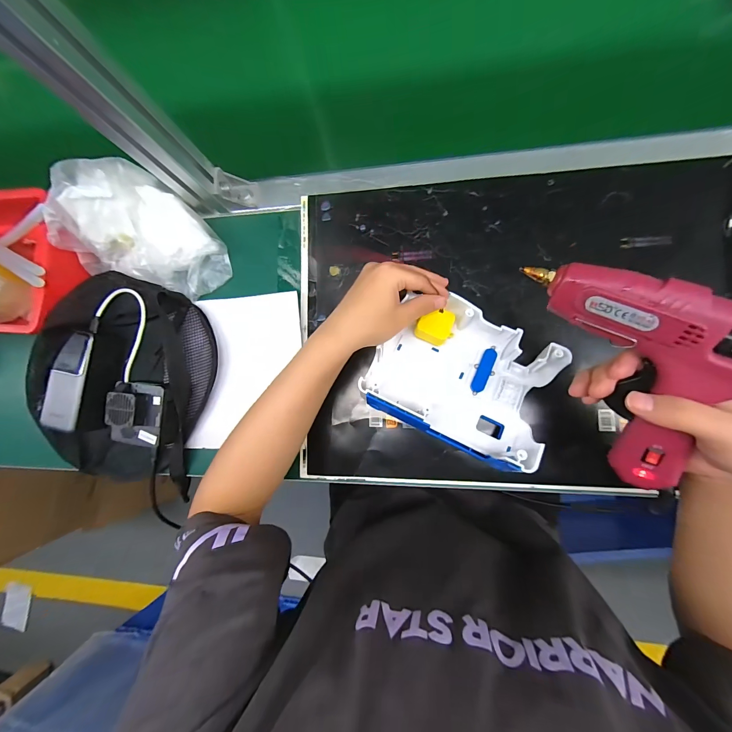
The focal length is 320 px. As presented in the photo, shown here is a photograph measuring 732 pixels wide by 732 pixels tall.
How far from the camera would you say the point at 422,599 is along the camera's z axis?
0.252 metres

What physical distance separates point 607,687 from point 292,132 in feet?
4.172

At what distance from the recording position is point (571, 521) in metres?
0.805

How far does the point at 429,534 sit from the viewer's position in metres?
0.333

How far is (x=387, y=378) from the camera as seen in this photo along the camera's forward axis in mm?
359

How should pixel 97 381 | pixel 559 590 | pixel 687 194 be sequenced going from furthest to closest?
1. pixel 97 381
2. pixel 687 194
3. pixel 559 590

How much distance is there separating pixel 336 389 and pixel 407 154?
1.024m

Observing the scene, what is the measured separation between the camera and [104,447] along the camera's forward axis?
0.451 m

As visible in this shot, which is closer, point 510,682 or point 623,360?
point 510,682

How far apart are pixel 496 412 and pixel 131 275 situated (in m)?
0.467

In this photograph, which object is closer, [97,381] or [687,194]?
[687,194]

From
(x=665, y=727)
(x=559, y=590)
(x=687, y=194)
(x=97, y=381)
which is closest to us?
(x=665, y=727)

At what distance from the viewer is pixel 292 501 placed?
72.2 cm

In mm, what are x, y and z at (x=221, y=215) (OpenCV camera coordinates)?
(-185, -192, 405)

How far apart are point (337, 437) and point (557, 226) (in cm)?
35.7

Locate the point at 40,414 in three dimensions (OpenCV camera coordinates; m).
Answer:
(-0.415, 0.062, 0.404)

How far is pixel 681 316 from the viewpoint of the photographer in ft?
0.628

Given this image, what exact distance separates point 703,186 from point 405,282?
1.124 feet

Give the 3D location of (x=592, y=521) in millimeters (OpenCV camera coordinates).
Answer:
(554, 381, 776)

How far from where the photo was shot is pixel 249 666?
0.653 feet

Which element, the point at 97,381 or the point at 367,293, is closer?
the point at 367,293

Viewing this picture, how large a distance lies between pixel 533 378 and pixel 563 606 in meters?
0.204

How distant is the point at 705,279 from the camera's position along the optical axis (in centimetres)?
34.7
